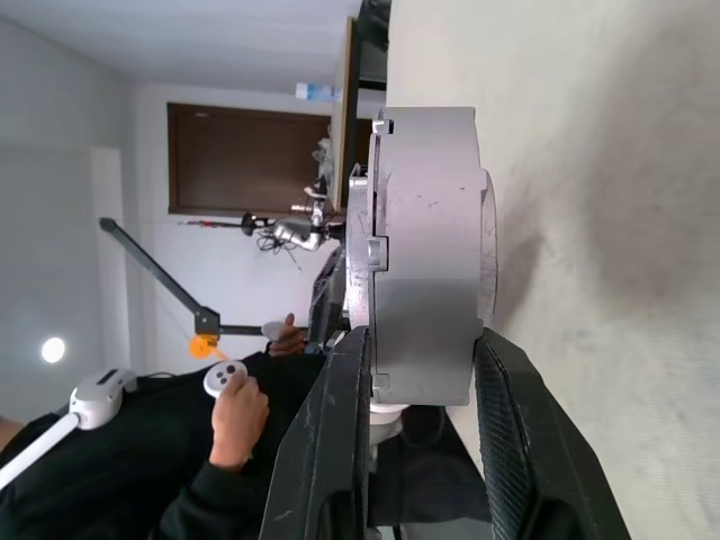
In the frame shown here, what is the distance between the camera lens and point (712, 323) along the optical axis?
0.12 meters

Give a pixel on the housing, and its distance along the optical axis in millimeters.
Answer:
(428, 260), 92 millimeters

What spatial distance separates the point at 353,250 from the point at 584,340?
126 mm

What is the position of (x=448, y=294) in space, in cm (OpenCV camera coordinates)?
(2.0, 0.5, 9.2)

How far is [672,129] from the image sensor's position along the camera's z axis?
13.6 cm

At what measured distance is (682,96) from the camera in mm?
132

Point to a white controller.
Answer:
(225, 379)

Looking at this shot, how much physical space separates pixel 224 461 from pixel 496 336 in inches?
20.29

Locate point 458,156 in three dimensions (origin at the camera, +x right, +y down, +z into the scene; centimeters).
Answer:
(2.3, -2.5, 9.6)

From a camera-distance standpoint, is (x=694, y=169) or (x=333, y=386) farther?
(x=694, y=169)

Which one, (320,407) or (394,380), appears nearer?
(320,407)

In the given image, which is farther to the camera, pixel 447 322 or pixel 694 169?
pixel 694 169

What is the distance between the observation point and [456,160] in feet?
0.31

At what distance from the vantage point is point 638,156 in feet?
0.49

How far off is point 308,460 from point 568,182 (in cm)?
17.0

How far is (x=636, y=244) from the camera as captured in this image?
0.499 feet

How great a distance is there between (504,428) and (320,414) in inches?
1.23

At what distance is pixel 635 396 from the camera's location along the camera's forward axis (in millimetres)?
151

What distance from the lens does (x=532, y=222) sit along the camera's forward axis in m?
0.21
